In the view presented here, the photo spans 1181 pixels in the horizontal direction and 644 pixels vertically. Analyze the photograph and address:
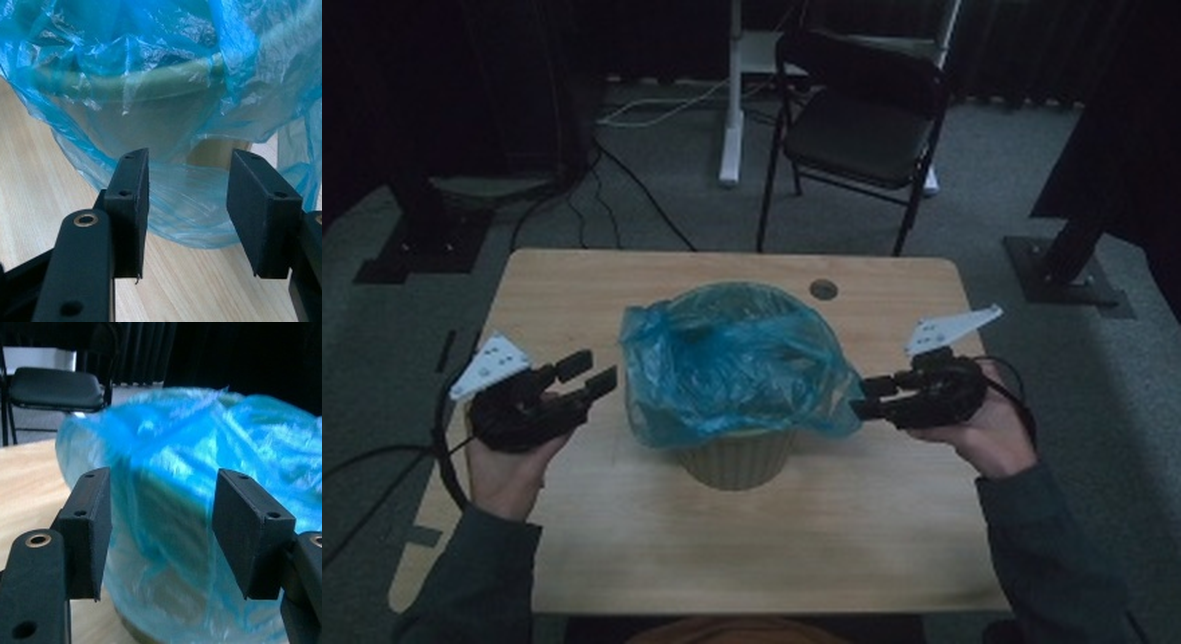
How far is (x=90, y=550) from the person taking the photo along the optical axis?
7.6 cm

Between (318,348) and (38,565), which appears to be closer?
(38,565)

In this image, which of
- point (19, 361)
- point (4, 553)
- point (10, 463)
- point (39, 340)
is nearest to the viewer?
point (4, 553)

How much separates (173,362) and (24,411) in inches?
38.76

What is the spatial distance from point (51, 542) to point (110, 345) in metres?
1.086

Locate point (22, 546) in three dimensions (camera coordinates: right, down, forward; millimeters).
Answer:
(-33, 15, 66)

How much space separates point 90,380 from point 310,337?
0.891 meters

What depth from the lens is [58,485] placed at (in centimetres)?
44.1

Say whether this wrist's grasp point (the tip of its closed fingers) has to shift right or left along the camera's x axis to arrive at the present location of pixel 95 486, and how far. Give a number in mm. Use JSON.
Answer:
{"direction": "left", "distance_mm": 21}

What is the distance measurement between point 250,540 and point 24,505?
0.376 m

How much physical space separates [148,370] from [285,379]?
1673 mm

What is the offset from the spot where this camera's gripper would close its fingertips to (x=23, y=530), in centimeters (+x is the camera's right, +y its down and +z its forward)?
(-17.4, 5.3, 24.1)

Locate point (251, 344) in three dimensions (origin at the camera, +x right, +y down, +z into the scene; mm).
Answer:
(383, -593, 1275)

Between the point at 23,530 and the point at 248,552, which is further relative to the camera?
the point at 23,530

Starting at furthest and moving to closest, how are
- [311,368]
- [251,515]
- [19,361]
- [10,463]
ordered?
[19,361] > [311,368] > [10,463] > [251,515]

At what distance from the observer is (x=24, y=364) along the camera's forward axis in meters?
1.694

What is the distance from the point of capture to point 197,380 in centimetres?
149.5

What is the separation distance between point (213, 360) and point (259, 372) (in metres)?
0.258

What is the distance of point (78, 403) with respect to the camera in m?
1.128

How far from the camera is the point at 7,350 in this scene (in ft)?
5.234

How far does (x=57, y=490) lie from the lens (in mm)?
431

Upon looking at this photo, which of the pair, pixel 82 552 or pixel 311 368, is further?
pixel 311 368

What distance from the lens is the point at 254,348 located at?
4.154 feet

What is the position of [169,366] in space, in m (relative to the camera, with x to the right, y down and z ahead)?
(0.042, -0.610, 1.538)

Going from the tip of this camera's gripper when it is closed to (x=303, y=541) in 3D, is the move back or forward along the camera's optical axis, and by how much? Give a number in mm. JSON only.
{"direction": "back", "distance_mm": 41}

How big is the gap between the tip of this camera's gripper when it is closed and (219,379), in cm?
146.5

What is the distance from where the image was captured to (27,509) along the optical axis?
38.5cm
